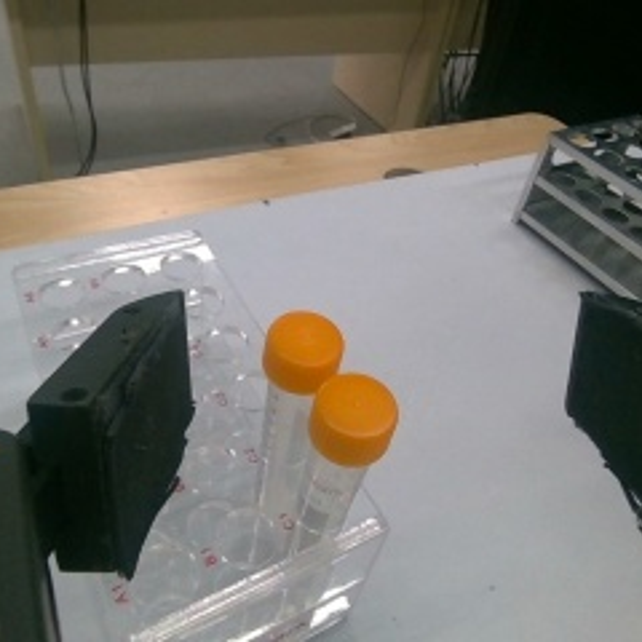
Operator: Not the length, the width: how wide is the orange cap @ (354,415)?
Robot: 2.0 cm
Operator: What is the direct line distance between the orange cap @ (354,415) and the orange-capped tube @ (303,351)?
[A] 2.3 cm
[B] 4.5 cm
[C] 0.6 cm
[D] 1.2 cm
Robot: A
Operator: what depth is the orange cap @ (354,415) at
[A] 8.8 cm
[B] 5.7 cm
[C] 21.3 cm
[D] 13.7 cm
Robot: D
